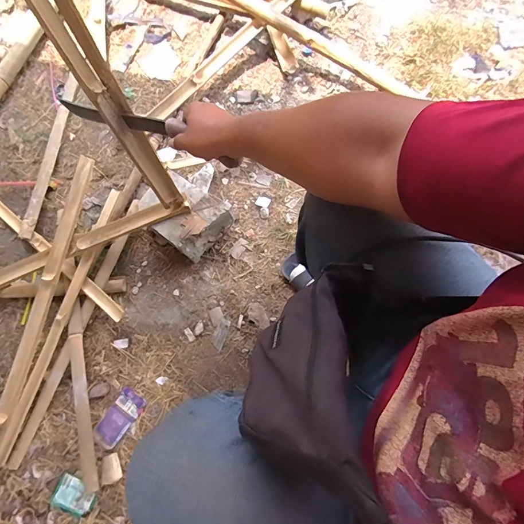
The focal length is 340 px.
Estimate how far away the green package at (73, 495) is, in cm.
76.6
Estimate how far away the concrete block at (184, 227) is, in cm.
86.2
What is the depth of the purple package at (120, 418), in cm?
80.7
